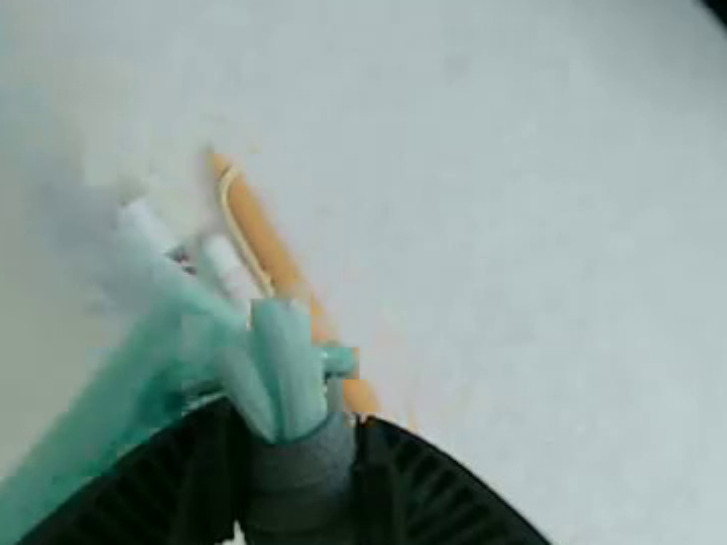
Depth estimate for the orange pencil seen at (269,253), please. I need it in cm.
33.9 cm from the camera.
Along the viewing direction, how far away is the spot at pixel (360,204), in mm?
355 mm from the camera.
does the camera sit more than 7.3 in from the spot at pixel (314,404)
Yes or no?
No
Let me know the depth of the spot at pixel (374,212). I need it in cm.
It's 35.6 cm away.
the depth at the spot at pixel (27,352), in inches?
Estimated at 12.2 in.
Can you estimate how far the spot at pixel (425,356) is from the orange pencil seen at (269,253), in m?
About 0.072 m, straight-line.
